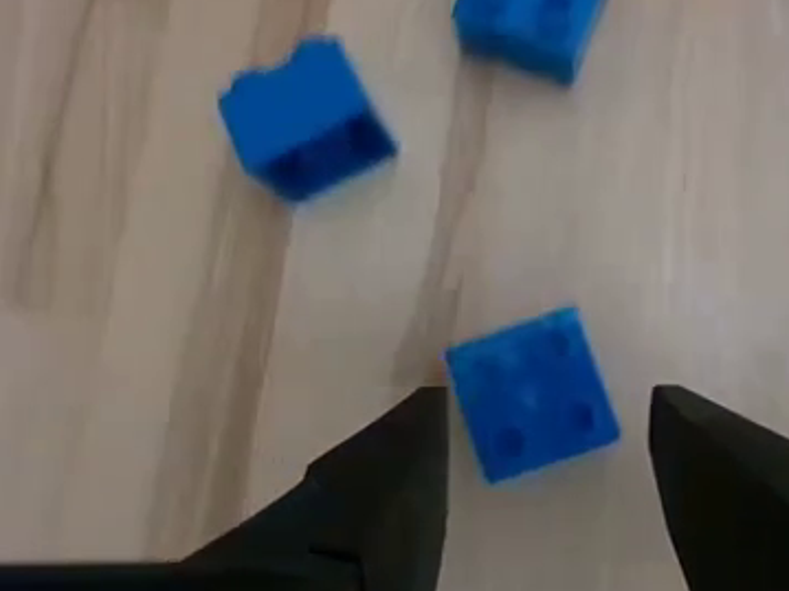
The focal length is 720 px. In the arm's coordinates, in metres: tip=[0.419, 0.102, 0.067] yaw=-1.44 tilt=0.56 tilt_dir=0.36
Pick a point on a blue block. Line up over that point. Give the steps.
Blue block: pixel (530, 398)
Where the gripper would land: (570, 419)
Error right in the image ≈ -0.009 m
Error up in the image ≈ 0.004 m
Image right, in the arm's axes = (cos(yaw), sin(yaw)) = (cos(-1.44), sin(-1.44)) = (0.130, -0.991)
Image up, in the arm's axes = (-sin(yaw), cos(yaw)) = (0.991, 0.130)
Move = error right · image right + error up · image up = -0.009 · (0.130, -0.991) + 0.004 · (0.991, 0.130) = (0.003, 0.009) m
New position = tip + move = (0.419, 0.102) + (0.003, 0.009) = (0.422, 0.111) m
Length of the move = √(0.003² + 0.009²) = 0.009 m
Lined up before moving (within 0.02 m)? 0.009 < 0.02, so yes
